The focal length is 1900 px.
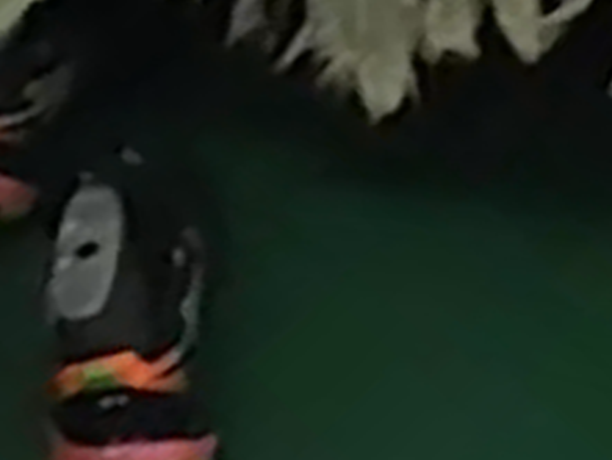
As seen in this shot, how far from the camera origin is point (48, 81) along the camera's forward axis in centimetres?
110.4

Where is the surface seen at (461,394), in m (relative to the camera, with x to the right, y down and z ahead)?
(0.087, 0.092, 1.067)

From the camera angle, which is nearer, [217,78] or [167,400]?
[167,400]

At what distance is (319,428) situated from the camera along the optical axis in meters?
1.038

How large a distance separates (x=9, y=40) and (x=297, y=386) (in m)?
0.252

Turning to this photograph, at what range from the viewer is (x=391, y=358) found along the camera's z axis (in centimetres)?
107.0

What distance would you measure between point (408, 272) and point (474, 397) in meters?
0.081

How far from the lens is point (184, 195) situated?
1.021m

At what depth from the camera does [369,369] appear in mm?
1064

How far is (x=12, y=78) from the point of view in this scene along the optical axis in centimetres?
110.0

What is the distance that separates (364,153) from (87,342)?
243 millimetres

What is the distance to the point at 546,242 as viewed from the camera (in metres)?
1.095

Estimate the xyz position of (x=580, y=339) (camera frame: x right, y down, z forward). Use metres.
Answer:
(0.155, 0.063, 1.076)

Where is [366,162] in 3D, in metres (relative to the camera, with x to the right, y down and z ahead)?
(0.035, -0.039, 1.108)

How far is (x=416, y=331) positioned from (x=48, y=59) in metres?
0.257

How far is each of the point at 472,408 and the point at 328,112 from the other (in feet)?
0.629

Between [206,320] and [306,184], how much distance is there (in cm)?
13.1

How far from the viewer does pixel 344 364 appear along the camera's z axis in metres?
1.062

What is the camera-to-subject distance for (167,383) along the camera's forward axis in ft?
3.175
